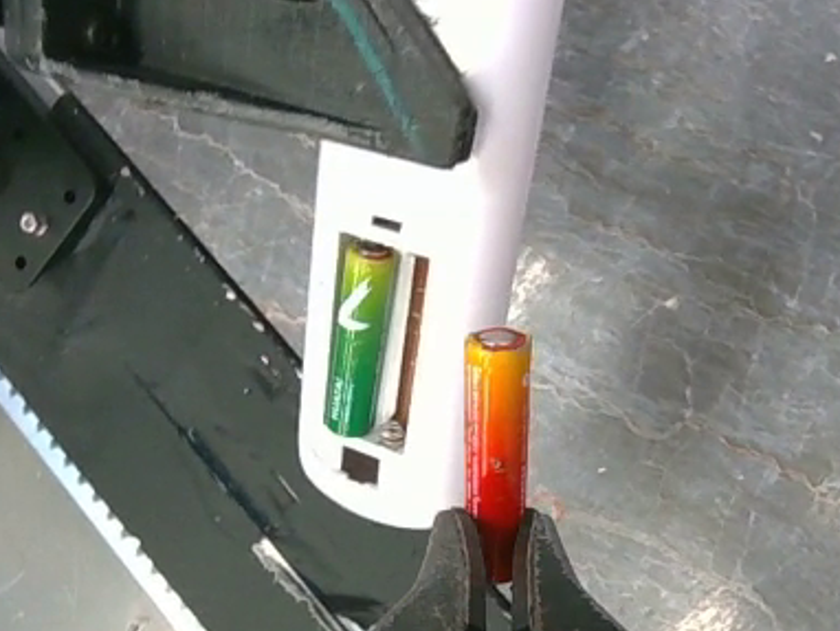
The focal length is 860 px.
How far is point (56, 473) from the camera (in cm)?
39.7
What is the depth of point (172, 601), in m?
0.382
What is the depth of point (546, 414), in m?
0.327
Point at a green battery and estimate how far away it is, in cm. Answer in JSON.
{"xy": [368, 267], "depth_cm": 17.2}
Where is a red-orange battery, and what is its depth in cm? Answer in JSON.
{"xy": [500, 350], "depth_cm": 12.9}
